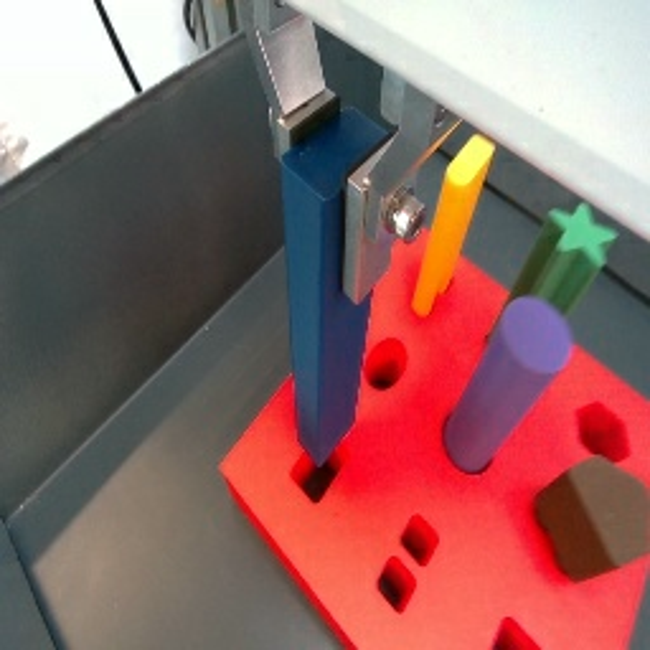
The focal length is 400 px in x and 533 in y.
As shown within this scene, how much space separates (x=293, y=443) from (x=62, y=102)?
0.791ft

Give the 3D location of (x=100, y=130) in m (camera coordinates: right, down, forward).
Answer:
(-0.143, -0.096, 0.258)

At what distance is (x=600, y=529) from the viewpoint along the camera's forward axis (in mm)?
197

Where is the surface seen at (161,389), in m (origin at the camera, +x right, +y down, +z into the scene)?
(-0.132, 0.041, 0.335)

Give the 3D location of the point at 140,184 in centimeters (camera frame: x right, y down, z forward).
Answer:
(-12.8, -7.7, 28.5)

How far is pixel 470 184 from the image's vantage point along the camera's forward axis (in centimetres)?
23.4

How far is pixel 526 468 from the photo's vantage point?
261 millimetres

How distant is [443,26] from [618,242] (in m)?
0.417

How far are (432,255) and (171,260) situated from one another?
0.204 metres

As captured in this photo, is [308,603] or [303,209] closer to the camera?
[303,209]

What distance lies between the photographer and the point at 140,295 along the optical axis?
0.311 m

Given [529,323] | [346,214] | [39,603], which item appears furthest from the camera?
[39,603]

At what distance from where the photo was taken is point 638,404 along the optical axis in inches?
11.07

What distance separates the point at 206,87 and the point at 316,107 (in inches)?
8.14

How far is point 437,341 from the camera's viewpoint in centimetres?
30.2

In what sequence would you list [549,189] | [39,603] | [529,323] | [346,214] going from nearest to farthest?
[346,214] < [529,323] < [39,603] < [549,189]

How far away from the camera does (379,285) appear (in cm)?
32.4

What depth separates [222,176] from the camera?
0.330 m

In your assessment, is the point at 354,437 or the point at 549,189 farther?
the point at 549,189

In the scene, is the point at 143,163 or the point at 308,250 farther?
the point at 143,163

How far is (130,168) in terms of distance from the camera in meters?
0.277

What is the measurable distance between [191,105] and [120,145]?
0.188 ft

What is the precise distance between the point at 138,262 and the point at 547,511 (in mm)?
305
